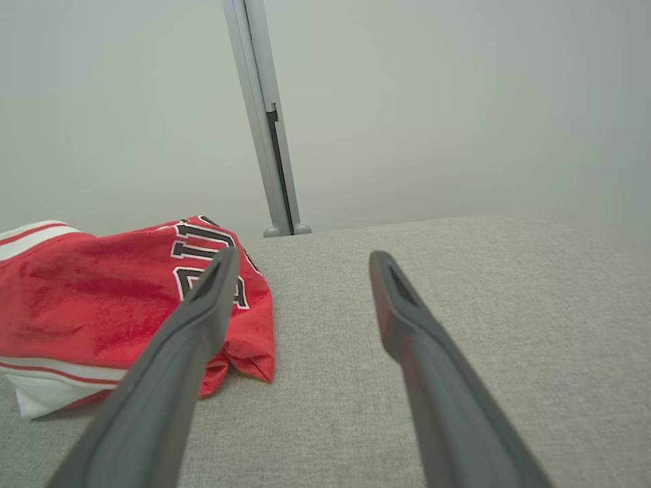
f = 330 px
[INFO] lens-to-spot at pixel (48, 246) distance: 18.4 cm
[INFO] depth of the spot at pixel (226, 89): 61.8 cm
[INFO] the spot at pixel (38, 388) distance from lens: 20.1 cm
